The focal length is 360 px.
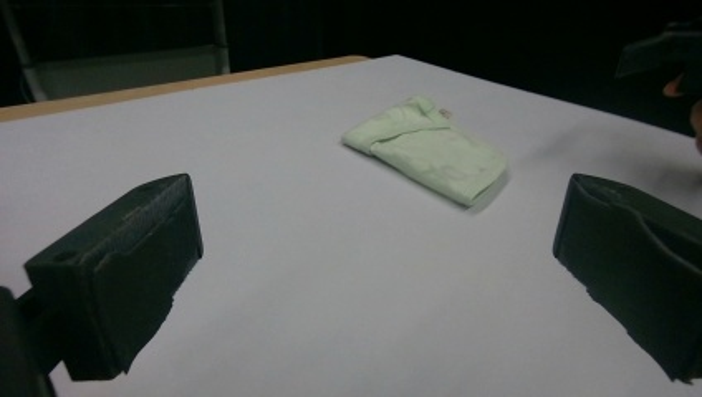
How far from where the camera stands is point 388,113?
36.8 centimetres

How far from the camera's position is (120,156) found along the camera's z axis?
0.290 meters

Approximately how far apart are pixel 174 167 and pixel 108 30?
174.9 centimetres

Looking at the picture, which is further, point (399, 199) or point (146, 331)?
point (399, 199)

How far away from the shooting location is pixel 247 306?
17.8 cm

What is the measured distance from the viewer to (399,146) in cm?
31.9

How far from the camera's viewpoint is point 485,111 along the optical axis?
1.511ft

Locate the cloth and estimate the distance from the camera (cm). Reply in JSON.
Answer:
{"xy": [426, 148], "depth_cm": 32.0}

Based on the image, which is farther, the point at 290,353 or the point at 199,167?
the point at 199,167

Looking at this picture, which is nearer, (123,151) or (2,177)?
(2,177)

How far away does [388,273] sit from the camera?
0.681ft

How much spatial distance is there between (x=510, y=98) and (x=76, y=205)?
51.9cm

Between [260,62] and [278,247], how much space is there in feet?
7.004

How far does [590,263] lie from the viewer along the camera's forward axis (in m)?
0.074

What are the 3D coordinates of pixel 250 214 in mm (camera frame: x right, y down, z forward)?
(-67, 10, 242)

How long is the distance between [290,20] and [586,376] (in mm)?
2285

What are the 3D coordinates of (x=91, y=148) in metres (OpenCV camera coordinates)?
(-0.215, -0.042, 0.296)

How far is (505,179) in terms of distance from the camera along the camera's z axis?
31.8 centimetres
